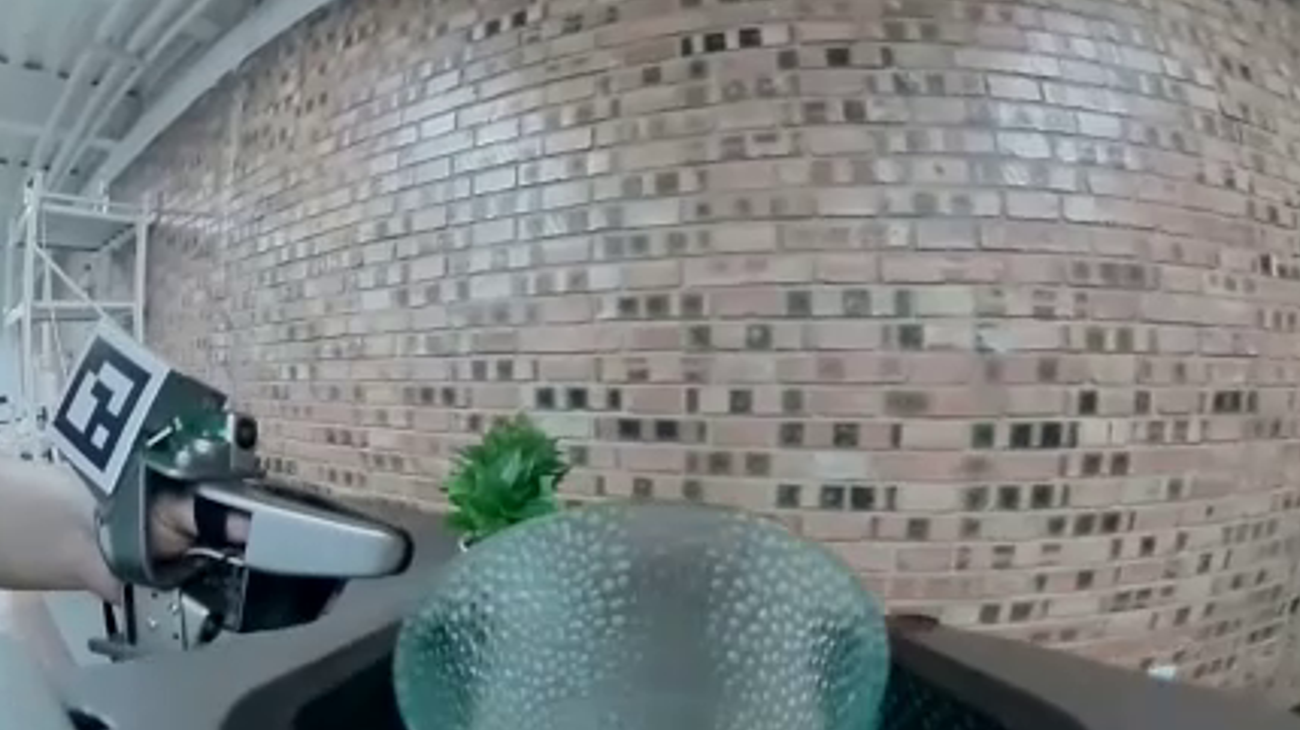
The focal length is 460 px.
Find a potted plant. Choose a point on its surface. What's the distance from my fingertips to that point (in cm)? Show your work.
Where the fingertips would meet: at (614, 598), depth ≈ 10.7 cm
Potted plant: at (504, 480), depth ≈ 63.9 cm
Ahead = object depth - fingertip depth = 63.9 - 10.7 = 53.2 cm
Right of the fingertips ≈ -19.3 cm
Down from the fingertips ≈ 8.7 cm
Distance = sqrt(ahead^2 + right^2 + down^2) = sqrt(53.2^2 + (-19.3)^2 + 8.7^2) = 57.3 cm
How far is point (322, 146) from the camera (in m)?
1.104
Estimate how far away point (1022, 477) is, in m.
0.704
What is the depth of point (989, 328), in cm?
70.6
